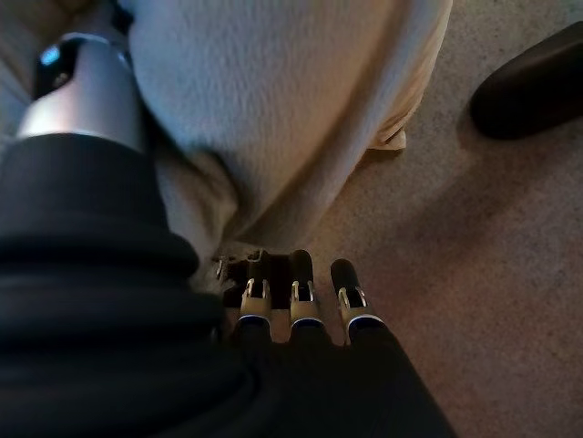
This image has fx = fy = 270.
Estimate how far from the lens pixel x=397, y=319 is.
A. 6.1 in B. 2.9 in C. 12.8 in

C

